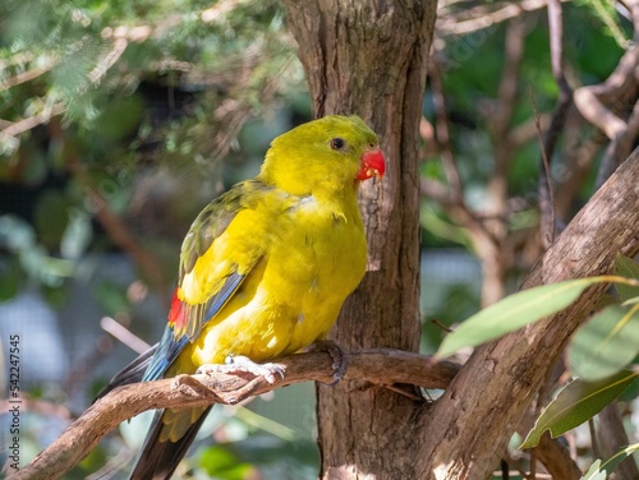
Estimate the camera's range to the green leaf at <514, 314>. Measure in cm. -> 68.2 centimetres
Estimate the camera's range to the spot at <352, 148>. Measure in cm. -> 99.3 centimetres
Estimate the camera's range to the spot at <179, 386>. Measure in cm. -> 86.7 centimetres
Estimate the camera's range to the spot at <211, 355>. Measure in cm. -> 102.2 centimetres
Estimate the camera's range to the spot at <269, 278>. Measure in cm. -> 99.2 centimetres
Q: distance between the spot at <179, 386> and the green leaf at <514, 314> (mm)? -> 268 millimetres
